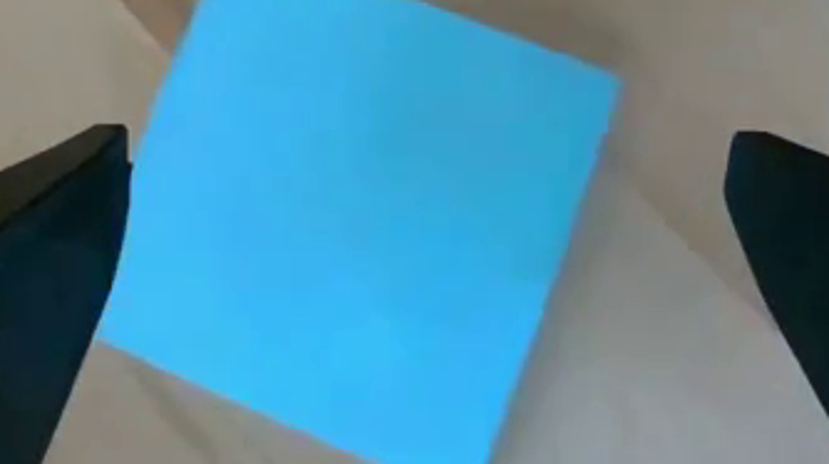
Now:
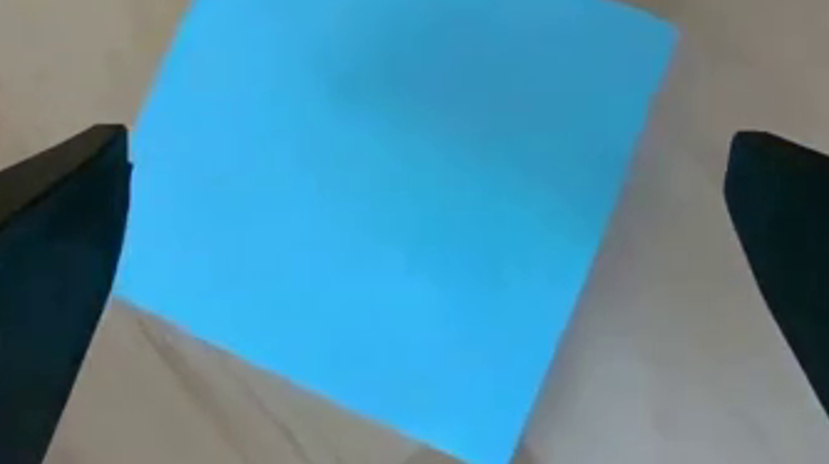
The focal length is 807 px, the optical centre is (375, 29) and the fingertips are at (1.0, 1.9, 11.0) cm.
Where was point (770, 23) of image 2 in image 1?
[710, 67]
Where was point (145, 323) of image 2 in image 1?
[140, 372]
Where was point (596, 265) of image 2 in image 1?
[552, 298]
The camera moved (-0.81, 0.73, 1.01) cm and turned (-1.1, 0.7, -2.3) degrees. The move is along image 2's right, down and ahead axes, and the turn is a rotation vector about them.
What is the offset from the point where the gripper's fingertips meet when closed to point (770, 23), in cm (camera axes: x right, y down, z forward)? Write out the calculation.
In image 1: (710, 67)
Lens distortion: small
With the camera's turn undone = (710, 67) rotated by (1.1, -0.7, 2.3) degrees = (697, 64)
Shift in x = 697 − 770 = -73 px
Pixels from centre = 697 − 375 = 322 px
Depth = (focal length × move right − pixels from centre × move ahead) / shift = (807 × (-0.81) − 322 × 1.01) / (-73) = (-653.67 − 325.22) / (-73) = -978.89 / (-73) = 13.4 cm
Right of the camera = (x − centre x) × depth / focal length = (770 − 375) × 13.4 / 807 = 6.6 cm
Down from the camera = (y − centre y) × depth / focal length = (23 − 29) × 13.4 / 807 = -0.1 cm
Offset = (right, down, depth) − fingertips = (6.6, -0.1, 13.4) − (1.0, 1.9, 11.0) = (5.6, -2.0, 2.4) cm
Would closing now pinch that exact spot? no
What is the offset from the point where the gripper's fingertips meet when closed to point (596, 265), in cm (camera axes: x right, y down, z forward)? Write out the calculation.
In image 1: (552, 298)
Lens distortion: small
With the camera's turn undone = (552, 298) rotated by (1.1, -0.7, 2.3) degrees = (530, 287)
Shift in x = 530 − 596 = -66 px
Pixels from centre = 530 − 375 = 155 px
Depth = (focal length × move right − pixels from centre × move ahead) / shift = (807 × (-0.81) − 155 × 1.01) / (-66) = (-653.67 − 156.55) / (-66) = -810.22 / (-66) = 12.3 cm
Right of the camera = (x − centre x) × depth / focal length = (596 − 375) × 12.3 / 807 = 3.4 cm
Down from the camera = (y − centre y) × depth / focal length = (265 − 29) × 12.3 / 807 = 3.6 cm
Offset = (right, down, depth) − fingertips = (3.4, 3.6, 12.3) − (1.0, 1.9, 11.0) = (2.4, 1.7, 1.3) cm
Would closing now pinch that exact spot? no
